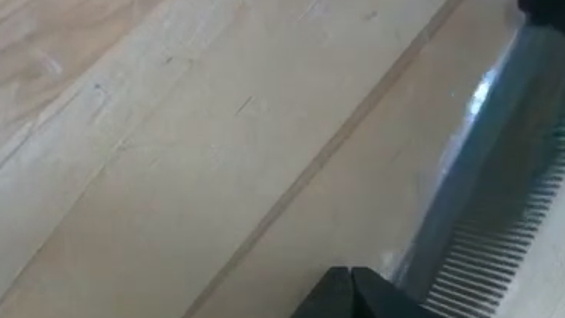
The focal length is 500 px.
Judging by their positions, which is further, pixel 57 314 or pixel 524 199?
pixel 524 199

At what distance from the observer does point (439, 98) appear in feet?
0.362

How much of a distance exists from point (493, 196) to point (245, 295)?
0.210 ft

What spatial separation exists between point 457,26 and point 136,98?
2.84 inches

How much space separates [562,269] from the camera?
124mm

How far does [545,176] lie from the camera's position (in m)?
0.120

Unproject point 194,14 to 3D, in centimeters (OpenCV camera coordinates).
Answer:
(-1.5, -2.5, 9.1)

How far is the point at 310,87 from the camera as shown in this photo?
0.324 ft

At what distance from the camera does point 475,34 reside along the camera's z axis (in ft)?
0.376

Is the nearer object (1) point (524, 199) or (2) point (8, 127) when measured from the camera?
(2) point (8, 127)

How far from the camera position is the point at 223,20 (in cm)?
9.3

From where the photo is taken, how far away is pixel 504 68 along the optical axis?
0.389 ft

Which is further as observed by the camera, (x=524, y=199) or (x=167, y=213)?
(x=524, y=199)

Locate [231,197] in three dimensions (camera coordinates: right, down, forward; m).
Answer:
(-0.009, 0.007, 0.092)

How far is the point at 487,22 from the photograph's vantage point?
116 millimetres

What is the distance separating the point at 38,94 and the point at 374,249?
0.069 meters

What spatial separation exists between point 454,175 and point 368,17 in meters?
0.040

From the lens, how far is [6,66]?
0.079 m

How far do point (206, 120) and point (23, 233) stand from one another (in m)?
0.035

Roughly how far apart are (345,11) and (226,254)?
0.054 m

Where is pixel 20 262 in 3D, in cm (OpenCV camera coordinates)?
(-4.1, 1.6, 7.9)
